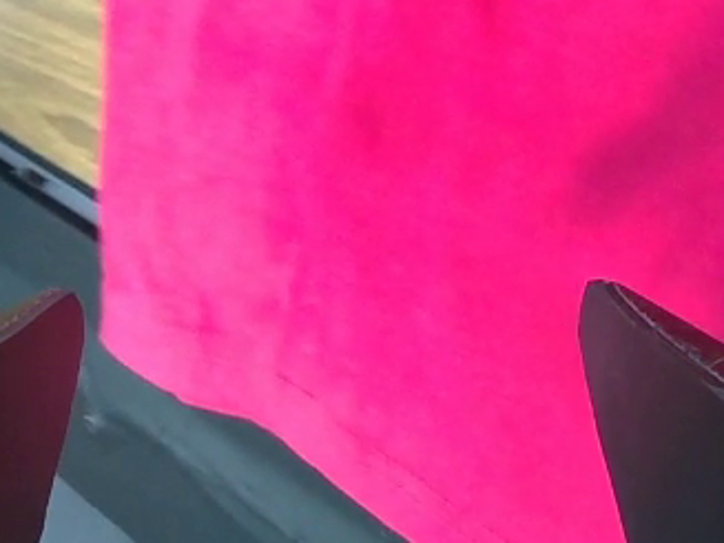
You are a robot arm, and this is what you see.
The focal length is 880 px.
Question: what is distance of the point at (466,364) to the camera
(Unit: m)
Answer: about 0.238 metres

Question: Order the point at (598,315) and the point at (408,419) by distance to the camera: which is closest?
Answer: the point at (598,315)

Question: depth from camera for the point at (574,72)
(Unit: m)
Answer: about 0.192 metres

